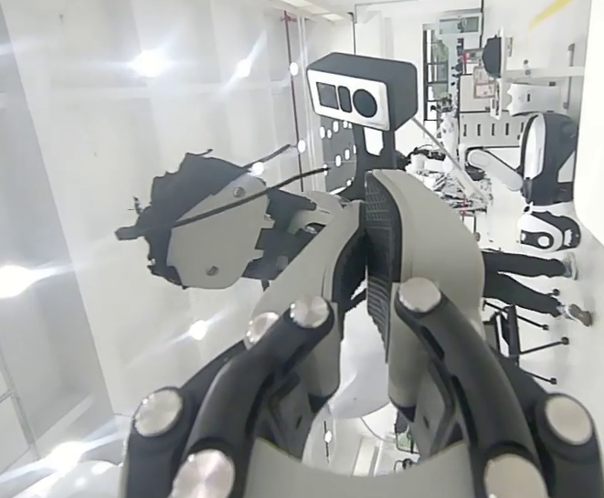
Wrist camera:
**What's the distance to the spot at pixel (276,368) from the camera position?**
Looks like 0.08 metres.

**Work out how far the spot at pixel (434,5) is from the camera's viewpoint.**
It's roughly 6.21 metres from the lens.

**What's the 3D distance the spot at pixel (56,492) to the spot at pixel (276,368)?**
I get 0.51 metres.

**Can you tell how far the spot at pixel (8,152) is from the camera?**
4.22 metres, roughly.

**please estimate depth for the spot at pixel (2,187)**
4.23 metres.

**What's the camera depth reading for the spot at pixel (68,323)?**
I'd say 4.84 metres.

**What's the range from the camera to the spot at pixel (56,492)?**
Looks like 0.48 metres.

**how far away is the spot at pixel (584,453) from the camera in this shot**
The spot at pixel (584,453) sits about 0.07 metres away.

